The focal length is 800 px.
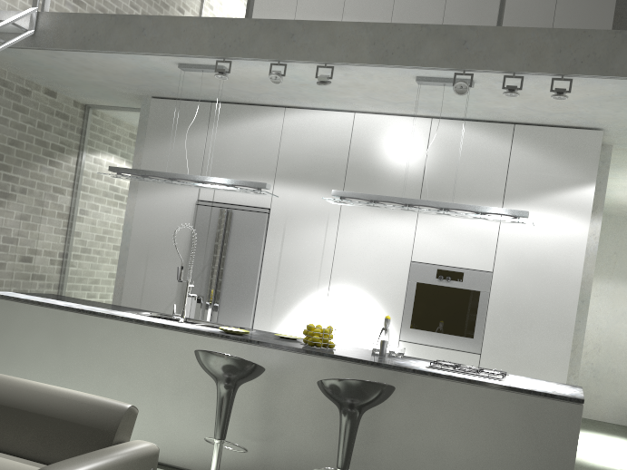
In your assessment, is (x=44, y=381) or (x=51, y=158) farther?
(x=51, y=158)

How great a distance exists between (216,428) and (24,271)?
4.19 metres

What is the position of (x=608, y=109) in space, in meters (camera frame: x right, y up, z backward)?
(2.17, 0.92, -6.08)

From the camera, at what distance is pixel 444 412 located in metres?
4.98

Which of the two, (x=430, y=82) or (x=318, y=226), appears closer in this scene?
(x=430, y=82)

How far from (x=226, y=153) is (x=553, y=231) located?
120 inches

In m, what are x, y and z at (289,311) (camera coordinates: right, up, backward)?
(-0.22, -0.70, -7.34)

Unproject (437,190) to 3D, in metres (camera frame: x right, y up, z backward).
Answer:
(1.07, 0.38, -7.04)

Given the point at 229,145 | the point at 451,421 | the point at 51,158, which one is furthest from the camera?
the point at 51,158

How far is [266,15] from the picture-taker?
10.0 meters

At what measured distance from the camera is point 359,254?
23.6 feet

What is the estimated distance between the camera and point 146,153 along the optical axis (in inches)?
313

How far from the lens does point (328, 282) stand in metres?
7.26

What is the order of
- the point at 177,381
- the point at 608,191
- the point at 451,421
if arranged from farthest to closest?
the point at 608,191, the point at 177,381, the point at 451,421

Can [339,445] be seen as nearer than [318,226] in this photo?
Yes

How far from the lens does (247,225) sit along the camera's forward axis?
24.6 ft

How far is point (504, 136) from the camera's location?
6.92 meters

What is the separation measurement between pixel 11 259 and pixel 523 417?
5.45 m

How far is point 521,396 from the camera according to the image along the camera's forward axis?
485 centimetres

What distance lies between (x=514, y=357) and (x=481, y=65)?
99.4 inches

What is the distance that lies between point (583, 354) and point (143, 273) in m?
7.10

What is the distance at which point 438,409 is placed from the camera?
4988 mm

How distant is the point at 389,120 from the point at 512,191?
125 cm
